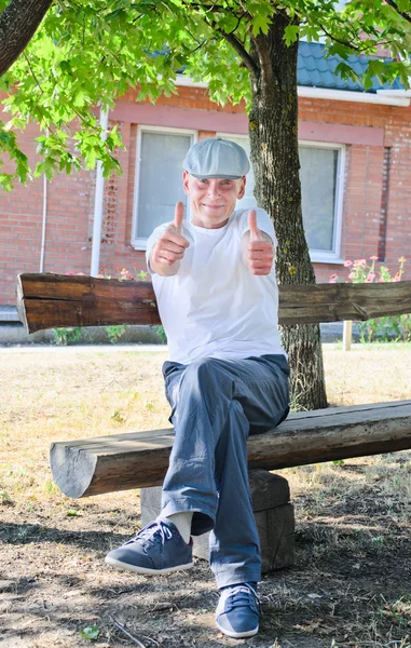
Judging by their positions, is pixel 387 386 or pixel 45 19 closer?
pixel 45 19

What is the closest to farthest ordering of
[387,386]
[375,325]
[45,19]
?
[45,19]
[387,386]
[375,325]

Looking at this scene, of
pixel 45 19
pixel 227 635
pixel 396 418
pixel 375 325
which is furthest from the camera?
pixel 375 325

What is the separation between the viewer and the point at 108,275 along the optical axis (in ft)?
39.4

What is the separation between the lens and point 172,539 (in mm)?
2824

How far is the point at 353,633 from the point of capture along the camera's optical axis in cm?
290

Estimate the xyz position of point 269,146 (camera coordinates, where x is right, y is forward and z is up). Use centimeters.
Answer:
(45, 618, 126)

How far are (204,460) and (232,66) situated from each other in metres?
5.03

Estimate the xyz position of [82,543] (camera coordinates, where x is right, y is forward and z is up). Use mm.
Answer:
(-551, 3893, -984)

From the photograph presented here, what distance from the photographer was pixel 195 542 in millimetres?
3596

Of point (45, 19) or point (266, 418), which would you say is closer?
point (266, 418)

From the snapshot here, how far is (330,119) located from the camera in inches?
503

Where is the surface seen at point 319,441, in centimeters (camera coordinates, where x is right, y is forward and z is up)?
(46, 349, -47)

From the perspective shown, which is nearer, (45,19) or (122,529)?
(122,529)

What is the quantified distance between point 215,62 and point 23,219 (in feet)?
17.7

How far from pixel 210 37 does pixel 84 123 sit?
1099 mm

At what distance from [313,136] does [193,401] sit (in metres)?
10.3

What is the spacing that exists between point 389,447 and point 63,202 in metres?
8.97

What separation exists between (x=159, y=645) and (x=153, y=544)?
325mm

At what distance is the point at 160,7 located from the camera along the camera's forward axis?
14.6 feet

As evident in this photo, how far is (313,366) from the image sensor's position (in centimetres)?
627

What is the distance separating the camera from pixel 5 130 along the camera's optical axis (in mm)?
6062

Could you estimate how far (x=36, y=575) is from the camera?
349 centimetres
